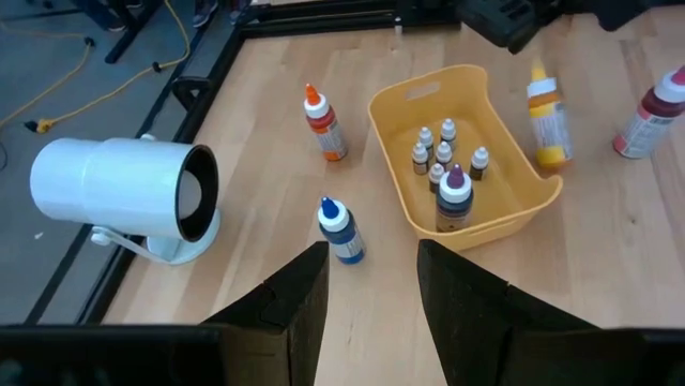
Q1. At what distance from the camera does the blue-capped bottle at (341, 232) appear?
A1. The blue-capped bottle at (341, 232) is at a depth of 0.329 m.

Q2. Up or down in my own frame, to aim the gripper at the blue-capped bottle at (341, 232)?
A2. For pointing at the blue-capped bottle at (341, 232), the required vertical shift in the gripper's own frame is down.

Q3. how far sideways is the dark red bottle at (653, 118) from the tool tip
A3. The side-to-side move that centers the gripper on the dark red bottle at (653, 118) is 0.293 m right.

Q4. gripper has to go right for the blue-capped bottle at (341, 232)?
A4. No.

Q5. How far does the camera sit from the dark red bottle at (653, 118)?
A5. The dark red bottle at (653, 118) sits 0.340 m from the camera.

